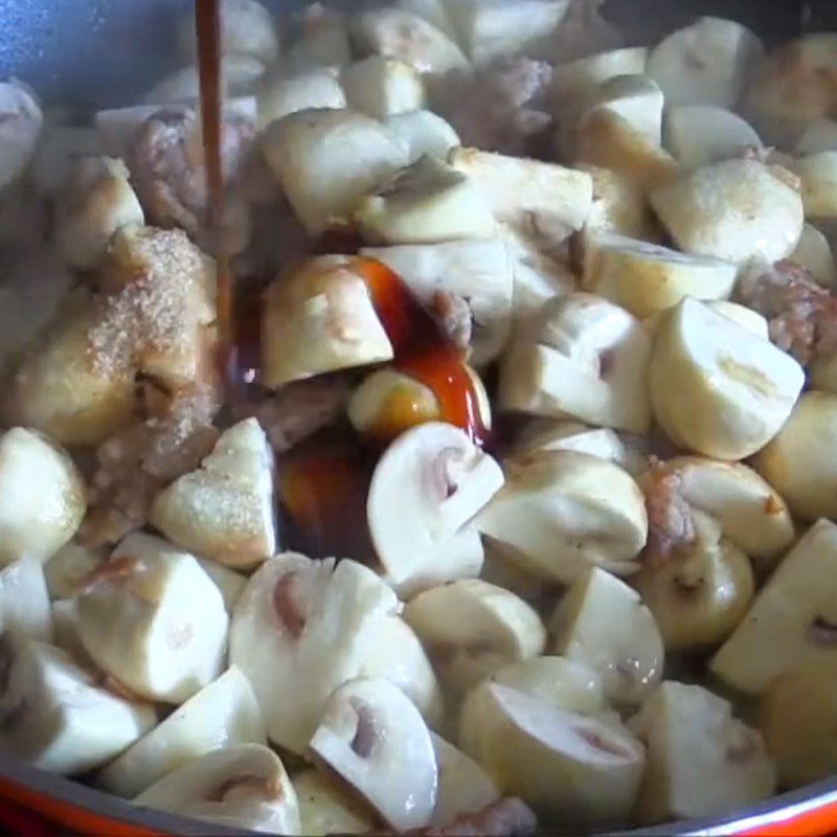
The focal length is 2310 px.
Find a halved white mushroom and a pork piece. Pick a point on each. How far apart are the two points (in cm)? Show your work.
Halved white mushroom: at (304, 636), depth: about 40.7 cm
Pork piece: at (146, 461), depth: about 42.8 cm
Difference across the image: about 4.3 cm
Depth difference = 42.8 - 40.7 = 2.1 cm
Total distance = sqrt(difference across the image^2 + depth difference^2) = sqrt(4.3^2 + 2.1^2) = 4.8 cm
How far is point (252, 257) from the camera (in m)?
0.468
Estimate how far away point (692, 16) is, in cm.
58.2
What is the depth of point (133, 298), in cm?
44.5
